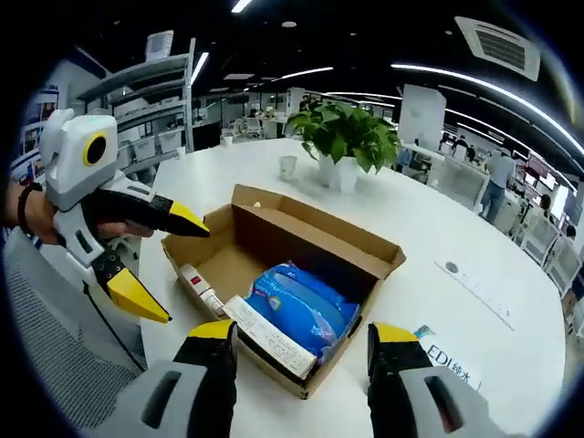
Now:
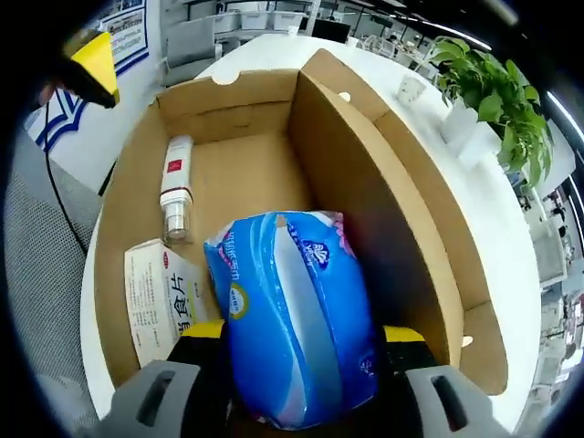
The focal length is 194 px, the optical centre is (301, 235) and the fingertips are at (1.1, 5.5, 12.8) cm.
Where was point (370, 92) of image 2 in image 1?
[269, 194]
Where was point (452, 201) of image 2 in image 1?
[340, 221]
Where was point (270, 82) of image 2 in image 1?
[220, 217]
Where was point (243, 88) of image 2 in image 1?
[209, 226]
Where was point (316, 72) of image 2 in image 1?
[239, 200]
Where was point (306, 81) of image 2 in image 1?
[237, 208]
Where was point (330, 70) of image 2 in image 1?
[245, 194]
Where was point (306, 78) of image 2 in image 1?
[236, 206]
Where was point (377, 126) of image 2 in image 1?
[281, 210]
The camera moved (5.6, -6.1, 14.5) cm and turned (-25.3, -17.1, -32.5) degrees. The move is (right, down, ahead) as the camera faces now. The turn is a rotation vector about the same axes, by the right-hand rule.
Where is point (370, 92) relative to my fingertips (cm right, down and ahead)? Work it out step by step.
In image 1: (269, 194)
Lens distortion: too large to triangulate
Estimated depth ≈ 19.3 cm
Right of the camera ≈ 9.0 cm
Down from the camera ≈ -18.9 cm
From the fingertips = (right, down, depth) − fingertips = (9.0, -18.9, 19.3) − (1.1, 5.5, 12.8) = (7.9, -24.4, 6.5) cm
If I closed now, would that point be between the fingertips? no
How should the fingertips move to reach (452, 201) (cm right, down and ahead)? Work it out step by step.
In image 1: (340, 221)
Lens distortion: too large to triangulate
Estimated depth ≈ 17.2 cm
Right of the camera ≈ 17.4 cm
Down from the camera ≈ -3.9 cm
From the fingertips = (right, down, depth) − fingertips = (17.4, -3.9, 17.2) − (1.1, 5.5, 12.8) = (16.3, -9.4, 4.4) cm
If I closed now, would that point be between the fingertips? no
